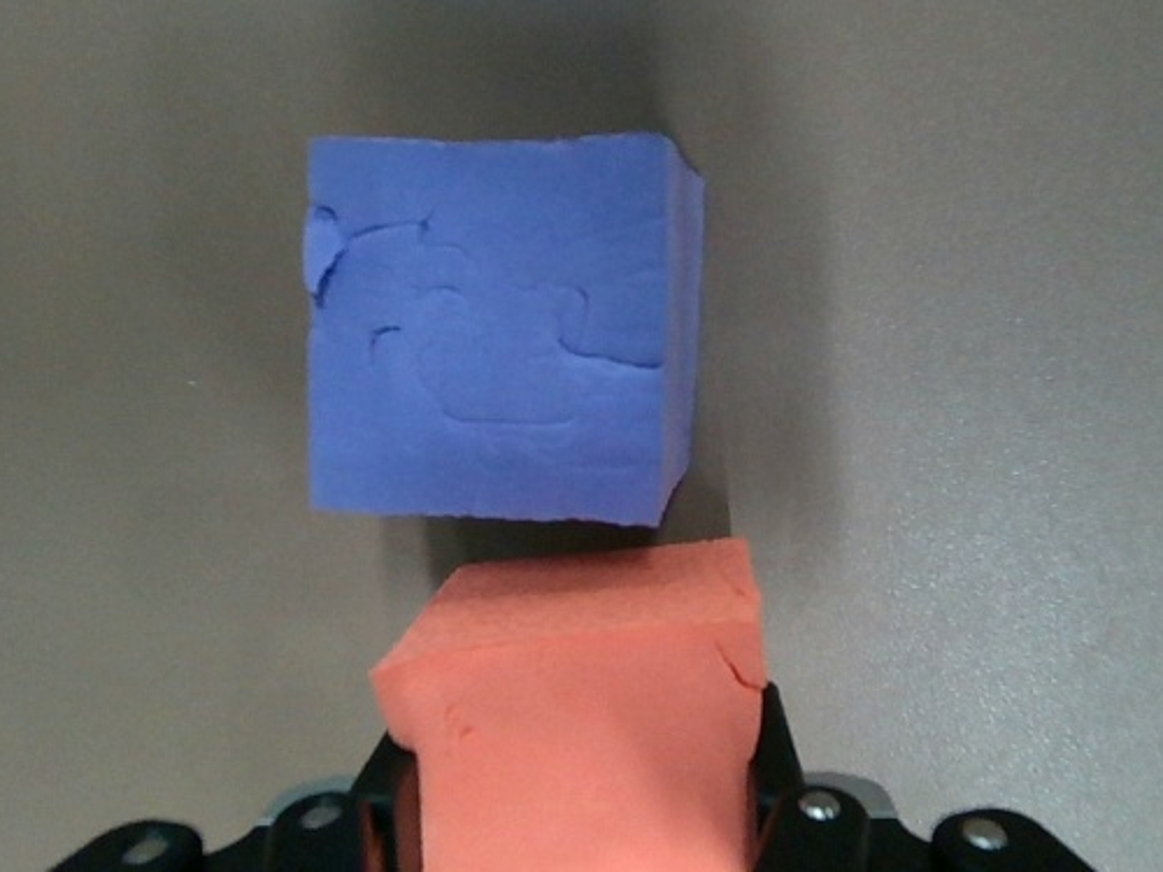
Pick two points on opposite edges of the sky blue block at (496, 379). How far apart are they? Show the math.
Real size ≈ 5.9 cm
Endpoints: (490, 515), (507, 142)
Apparent size = sqrt((507 - 490)^2 + (515 - 142)^2) = 373 px
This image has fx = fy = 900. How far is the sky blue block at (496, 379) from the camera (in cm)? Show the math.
Distance = focal length * real size / apparent size = 900 * 5.9 / 373 = 14.2 cm
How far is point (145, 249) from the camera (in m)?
0.213
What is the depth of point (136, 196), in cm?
21.2
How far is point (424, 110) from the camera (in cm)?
20.1
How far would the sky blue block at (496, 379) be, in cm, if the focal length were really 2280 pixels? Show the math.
Distance = focal length * real size / apparent size = 2280 * 5.9 / 373 = 36.1 cm
